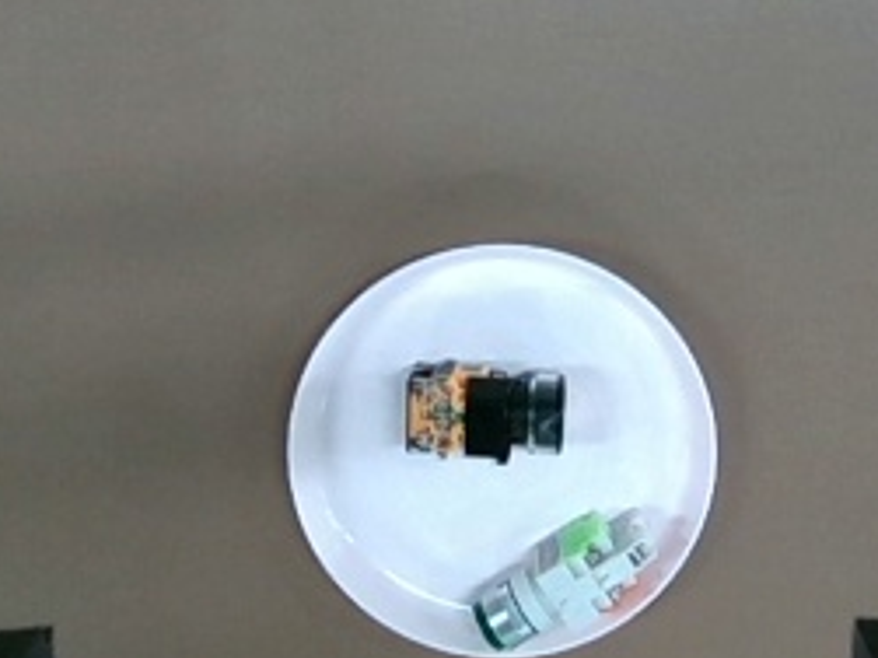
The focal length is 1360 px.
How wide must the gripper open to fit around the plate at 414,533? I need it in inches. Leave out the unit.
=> 7.1
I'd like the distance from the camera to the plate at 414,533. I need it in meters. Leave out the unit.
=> 0.601
